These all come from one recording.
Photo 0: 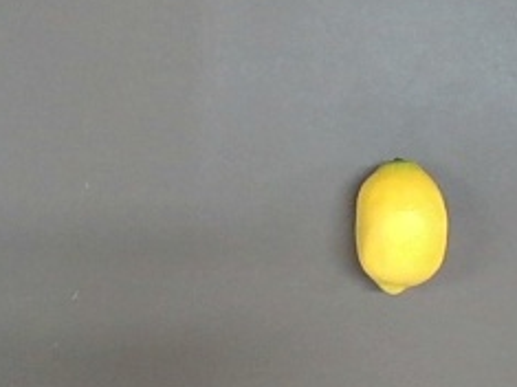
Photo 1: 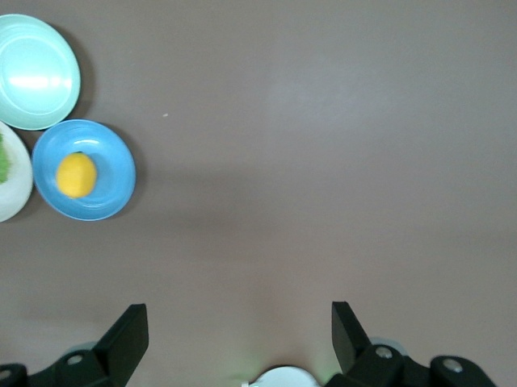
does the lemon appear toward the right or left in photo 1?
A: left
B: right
A
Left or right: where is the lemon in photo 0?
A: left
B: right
B
